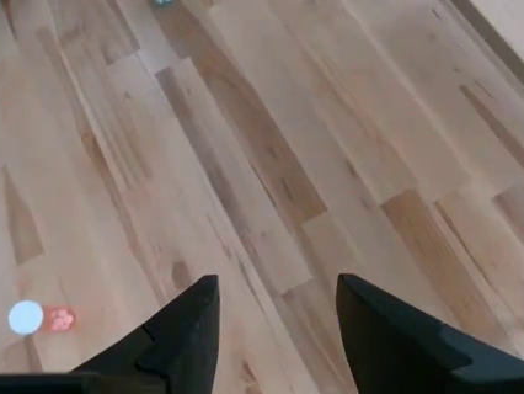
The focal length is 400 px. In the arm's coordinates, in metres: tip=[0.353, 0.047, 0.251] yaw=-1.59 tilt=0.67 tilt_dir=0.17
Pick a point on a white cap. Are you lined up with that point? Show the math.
White cap: pixel (26, 313)
Spot straight below the gripper: (303, 329)
Gap right in the image ≈ -0.220 m
Gap up in the image ≈ 0.011 m
Image right, in the arm's axes = (cos(yaw), sin(yaw)) = (cos(-1.59), sin(-1.59)) = (-0.019, -1.000)
Image up, in the arm's axes = (-sin(yaw), cos(yaw)) = (1.000, -0.019)
Move = gap right × image right + gap up × image up = -0.220 × (-0.019, -1.000) + 0.011 × (1.000, -0.019) = (0.015, 0.220) m
Goal = tip + move = (0.353, 0.047) + (0.015, 0.220) = (0.368, 0.267) m
Distance to move = √(0.015² + 0.220²) = 0.221 m
Lined up (within 0.02 m)? 0.221 ≥ 0.02, so no
